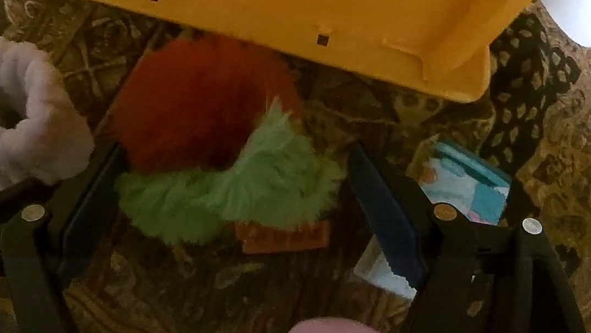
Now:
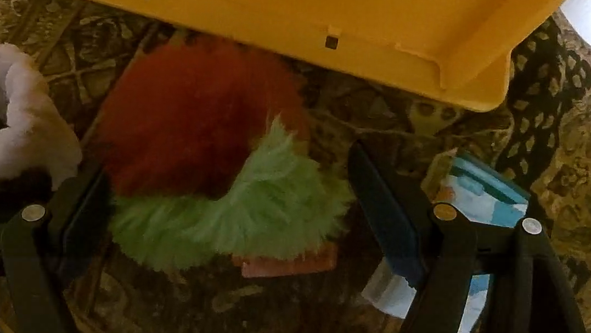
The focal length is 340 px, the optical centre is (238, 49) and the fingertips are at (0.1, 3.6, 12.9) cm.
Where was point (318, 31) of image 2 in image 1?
[311, 29]
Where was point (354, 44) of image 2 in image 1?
[343, 41]
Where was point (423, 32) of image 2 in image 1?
[406, 29]
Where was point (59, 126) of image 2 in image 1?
[74, 118]
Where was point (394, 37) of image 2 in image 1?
[380, 34]
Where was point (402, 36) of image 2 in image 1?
[387, 33]
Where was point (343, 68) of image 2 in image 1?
[334, 63]
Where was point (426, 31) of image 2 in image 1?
[409, 28]
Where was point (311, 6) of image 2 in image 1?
[304, 7]
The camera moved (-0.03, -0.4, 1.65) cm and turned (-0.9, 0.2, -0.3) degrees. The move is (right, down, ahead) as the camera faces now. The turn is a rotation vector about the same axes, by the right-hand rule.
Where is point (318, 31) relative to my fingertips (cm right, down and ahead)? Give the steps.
In image 1: (311, 29)
Lens distortion: small
Corrected for the turn = (311, 29) rotated by (0.9, -0.2, 0.3) degrees = (310, 24)
Disparity in x = 310 − 318 = -8 px, too small to triangulate
Depth by eye ≈ 15.3 cm
Right of the camera = (x − centre x) × depth ÷ focal length = (318 − 238) × 15.3 ÷ 340 = 3.6 cm
Down from the camera = (y − centre y) × depth ÷ focal length = (31 − 49) × 15.3 ÷ 340 = -0.8 cm
From the fingertips = (right, down, depth) − fingertips = (3.6, -0.8, 15.3) − (0.1, 3.6, 12.9) = (3.5, -4.4, 2.4) cm
Would closing now pinch that exact spot? no
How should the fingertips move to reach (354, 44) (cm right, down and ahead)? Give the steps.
In image 1: (343, 41)
Lens distortion: small
Corrected for the turn = (343, 41) rotated by (0.9, -0.2, 0.3) degrees = (342, 36)
Disparity in x = 342 − 354 = -12 px
Pixels from centre = 342 − 238 = 104 px
Depth = (focal length × move right − pixels from centre × move ahead) ÷ disparity = (340 × (-0.03) − 104 × 1.65) ÷ (-12) = (-10.2 − 171.6) ÷ (-12) = -181.8 ÷ (-12) = 15.2 cm
Right of the camera ≈ 5.4 cm
Down from the camera ≈ -0.3 cm
From the fingertips = (right, down, depth) − fingertips = (5.4, -0.3, 15.2) − (0.1, 3.6, 12.9) = (5.3, -3.9, 2.3) cm
Would closing now pinch that exact spot? no
